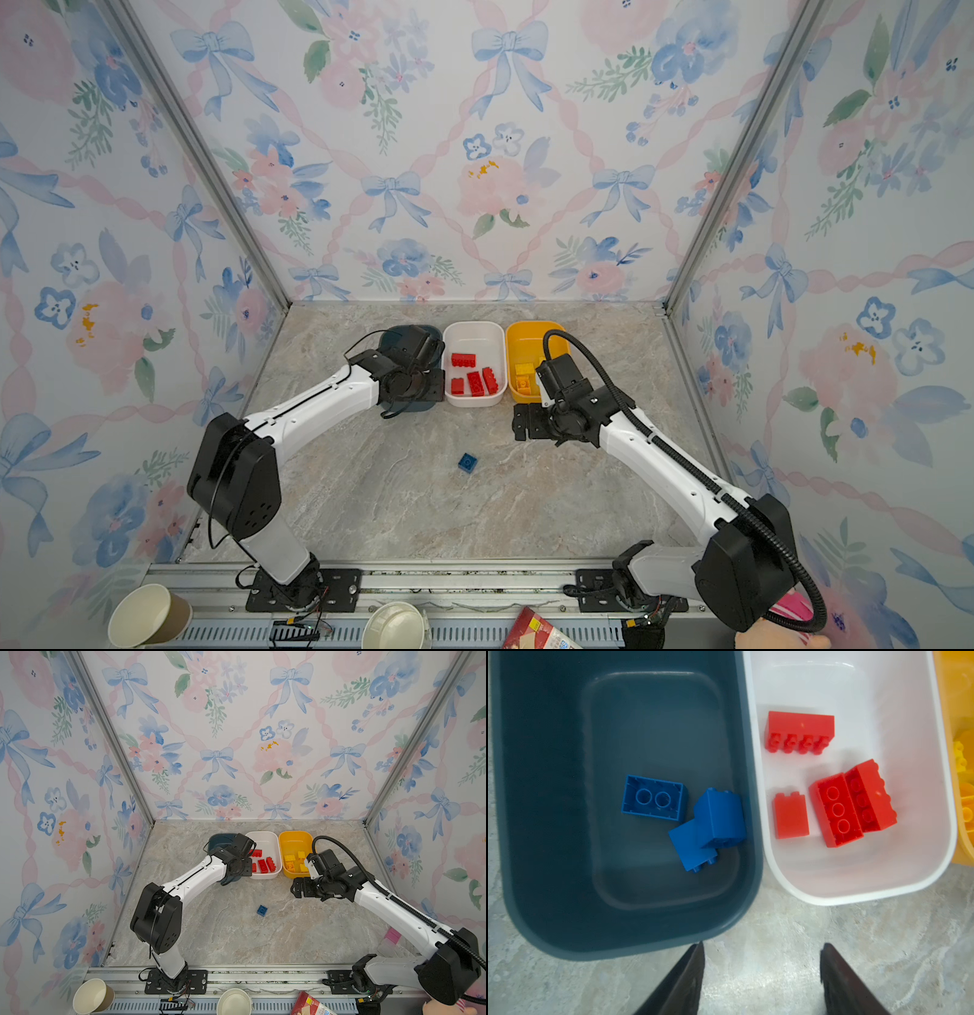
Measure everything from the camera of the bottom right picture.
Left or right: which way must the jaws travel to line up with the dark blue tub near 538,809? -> left
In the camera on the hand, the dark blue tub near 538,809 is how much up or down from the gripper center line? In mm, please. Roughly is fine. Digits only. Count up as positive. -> 39
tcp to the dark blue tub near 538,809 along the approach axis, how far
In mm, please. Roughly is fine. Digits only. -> 82
